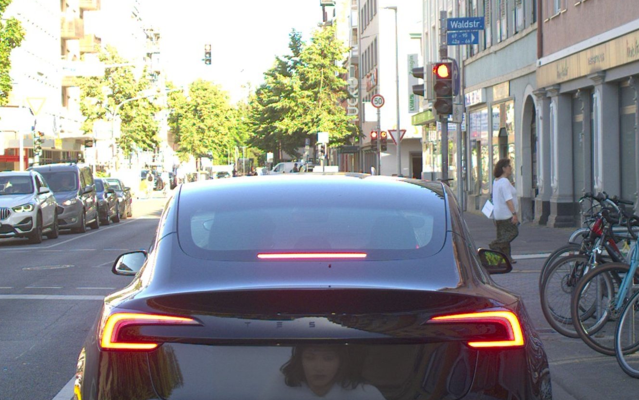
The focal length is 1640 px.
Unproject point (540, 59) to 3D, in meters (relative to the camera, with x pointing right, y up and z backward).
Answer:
(5.67, 3.57, -42.12)

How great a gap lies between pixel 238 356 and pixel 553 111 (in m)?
34.0

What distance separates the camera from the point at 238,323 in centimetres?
573

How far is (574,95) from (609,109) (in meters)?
4.65

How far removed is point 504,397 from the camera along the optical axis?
18.8 feet

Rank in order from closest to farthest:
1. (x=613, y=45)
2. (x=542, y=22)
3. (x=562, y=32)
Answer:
(x=613, y=45) → (x=562, y=32) → (x=542, y=22)

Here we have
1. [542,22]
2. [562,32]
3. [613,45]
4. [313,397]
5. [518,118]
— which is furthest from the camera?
[518,118]

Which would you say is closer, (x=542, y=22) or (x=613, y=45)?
(x=613, y=45)

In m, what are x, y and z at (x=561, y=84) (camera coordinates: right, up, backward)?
(5.63, 2.66, -38.29)

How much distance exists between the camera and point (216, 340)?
19.1ft

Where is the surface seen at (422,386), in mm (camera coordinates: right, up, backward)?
(361, -651, -5788)

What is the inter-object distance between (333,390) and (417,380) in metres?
0.32

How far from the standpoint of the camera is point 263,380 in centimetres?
574

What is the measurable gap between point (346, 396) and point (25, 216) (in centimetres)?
2934

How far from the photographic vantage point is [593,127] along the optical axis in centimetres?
3725

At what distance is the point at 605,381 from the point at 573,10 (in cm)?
2764

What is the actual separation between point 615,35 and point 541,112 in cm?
1048

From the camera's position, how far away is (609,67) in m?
32.8

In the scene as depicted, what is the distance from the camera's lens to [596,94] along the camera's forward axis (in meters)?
35.1

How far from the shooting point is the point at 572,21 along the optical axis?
122 feet

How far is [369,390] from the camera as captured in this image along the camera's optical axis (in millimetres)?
5728
